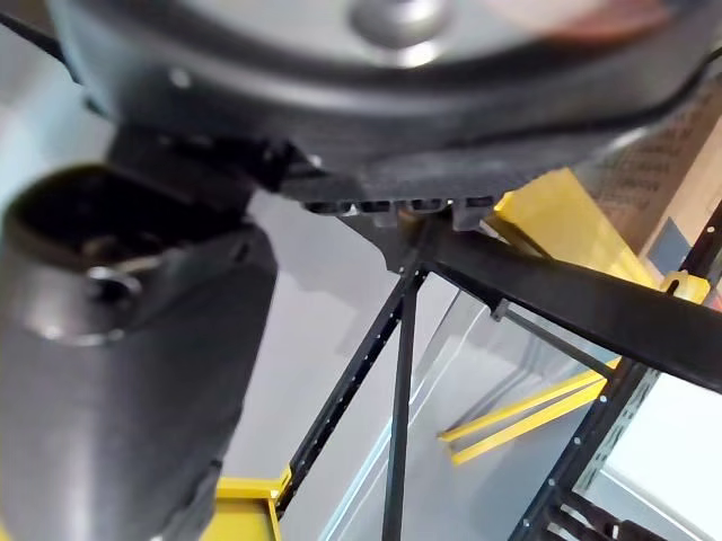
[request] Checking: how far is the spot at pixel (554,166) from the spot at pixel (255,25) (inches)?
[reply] roughly 2.1 in
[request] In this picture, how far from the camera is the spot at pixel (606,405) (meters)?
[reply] Roughly 0.454 m from the viewpoint.
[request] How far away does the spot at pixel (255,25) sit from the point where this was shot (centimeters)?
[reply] Estimated at 4.3 cm.
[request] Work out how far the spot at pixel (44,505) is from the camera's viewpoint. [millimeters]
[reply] Close to 46 mm.
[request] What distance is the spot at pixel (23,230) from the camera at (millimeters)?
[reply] Depth: 38 mm.
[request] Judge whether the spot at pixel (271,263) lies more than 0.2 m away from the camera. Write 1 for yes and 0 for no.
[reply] 0
